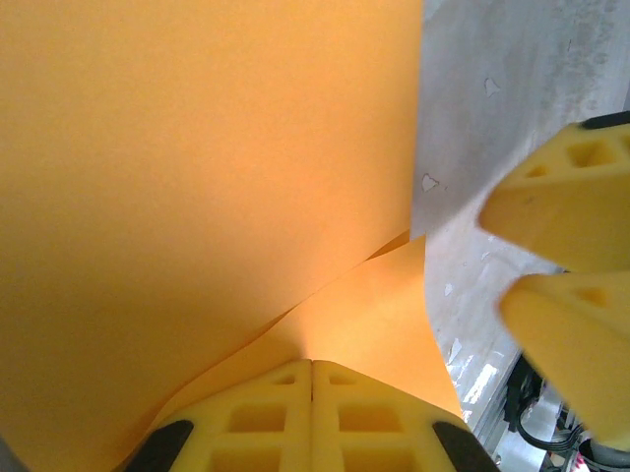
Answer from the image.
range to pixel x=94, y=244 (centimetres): 5.2
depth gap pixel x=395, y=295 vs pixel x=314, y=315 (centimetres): 2.5
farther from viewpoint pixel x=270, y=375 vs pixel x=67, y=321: pixel x=270, y=375
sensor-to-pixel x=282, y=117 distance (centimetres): 7.2
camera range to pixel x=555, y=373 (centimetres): 8.5
